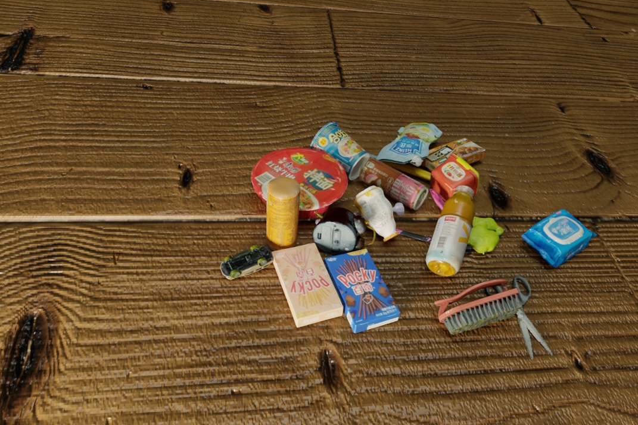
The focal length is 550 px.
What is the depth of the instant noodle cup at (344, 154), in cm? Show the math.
Opposite edges: (315, 134), (360, 173)
Real span across the line of sight ≈ 13.0 cm
Span in the image = sqrt((360 - 315)^2 + (173 - 134)^2) = 60 px
Distance = focal length * real span / span in the image = 550 * 13.0 / 60 = 119.2 cm
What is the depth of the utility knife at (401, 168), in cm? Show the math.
Opposite edges: (370, 154), (430, 176)
Real span across the line of sight ≈ 14.8 cm
Span in the image = sqrt((430 - 370)^2 + (176 - 154)^2) = 64 px
Distance = focal length * real span / span in the image = 550 * 14.8 / 64 = 127.2 cm
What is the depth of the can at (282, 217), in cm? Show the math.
Opposite edges: (284, 177), (280, 248)
Real span across the line of sight ≈ 13.0 cm
Span in the image = sqrt((284 - 280)^2 + (248 - 177)^2) = 71 px
Distance = focal length * real span / span in the image = 550 * 13.0 / 71 = 100.7 cm
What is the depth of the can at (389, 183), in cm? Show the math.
Opposite edges: (362, 167), (424, 202)
Real span across the line of sight ≈ 15.4 cm
Span in the image = sqrt((424 - 362)^2 + (202 - 167)^2) = 71 px
Distance = focal length * real span / span in the image = 550 * 15.4 / 71 = 119.3 cm
